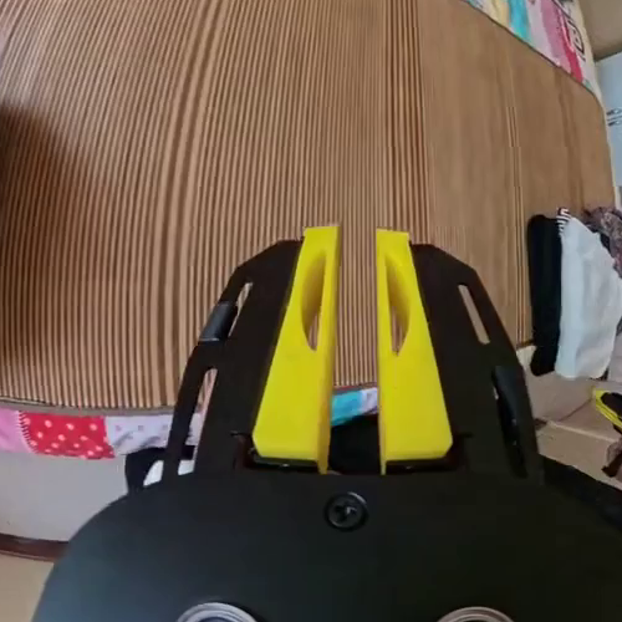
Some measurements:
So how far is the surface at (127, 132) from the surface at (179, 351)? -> 27.1 centimeters
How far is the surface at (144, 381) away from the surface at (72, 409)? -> 10.3 centimeters
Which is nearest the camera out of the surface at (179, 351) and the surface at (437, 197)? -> the surface at (179, 351)
